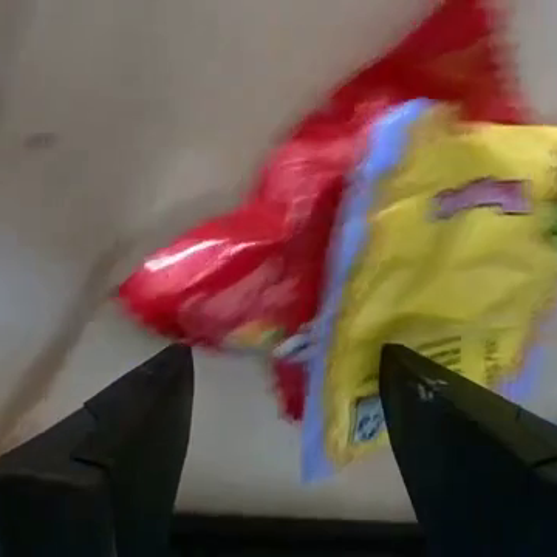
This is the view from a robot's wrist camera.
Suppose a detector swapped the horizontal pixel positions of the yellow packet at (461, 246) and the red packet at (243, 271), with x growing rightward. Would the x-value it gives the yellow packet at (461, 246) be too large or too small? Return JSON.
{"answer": "too small"}
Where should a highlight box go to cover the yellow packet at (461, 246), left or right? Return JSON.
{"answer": "right"}
